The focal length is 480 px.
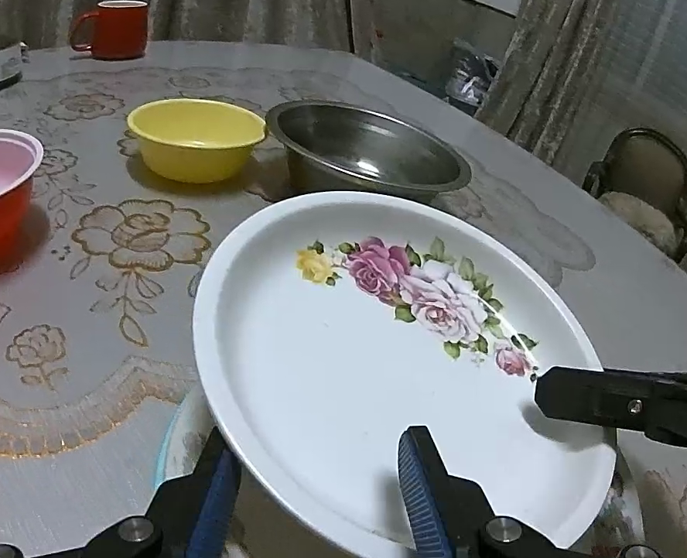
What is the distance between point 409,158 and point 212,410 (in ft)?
1.192

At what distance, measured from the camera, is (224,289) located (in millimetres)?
139

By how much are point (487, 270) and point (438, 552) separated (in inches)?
5.84

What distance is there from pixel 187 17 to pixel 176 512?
1.951 meters

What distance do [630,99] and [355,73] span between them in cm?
191.2

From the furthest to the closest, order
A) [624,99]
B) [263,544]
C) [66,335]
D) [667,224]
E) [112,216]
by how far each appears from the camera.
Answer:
[624,99] > [667,224] > [112,216] > [66,335] > [263,544]

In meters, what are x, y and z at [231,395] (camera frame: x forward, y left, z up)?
(0.112, 0.028, -0.029)

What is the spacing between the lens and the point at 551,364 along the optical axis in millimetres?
183

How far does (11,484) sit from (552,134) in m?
2.648

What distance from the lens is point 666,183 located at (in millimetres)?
1764

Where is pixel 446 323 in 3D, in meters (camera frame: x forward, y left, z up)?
(0.191, -0.042, -0.018)

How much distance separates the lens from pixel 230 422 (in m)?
0.106

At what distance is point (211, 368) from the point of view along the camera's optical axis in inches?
4.56

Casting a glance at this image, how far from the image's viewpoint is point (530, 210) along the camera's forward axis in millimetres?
503

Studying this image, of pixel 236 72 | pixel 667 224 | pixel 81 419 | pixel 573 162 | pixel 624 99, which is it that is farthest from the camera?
pixel 573 162

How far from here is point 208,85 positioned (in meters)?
0.569

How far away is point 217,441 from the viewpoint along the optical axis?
0.353ft

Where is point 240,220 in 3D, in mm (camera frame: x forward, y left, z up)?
(333, 74, 42)

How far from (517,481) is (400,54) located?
105.55 inches

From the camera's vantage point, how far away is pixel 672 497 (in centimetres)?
23.0

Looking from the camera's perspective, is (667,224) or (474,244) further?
(667,224)

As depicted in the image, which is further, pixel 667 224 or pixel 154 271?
pixel 667 224

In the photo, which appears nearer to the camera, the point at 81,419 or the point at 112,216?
the point at 81,419
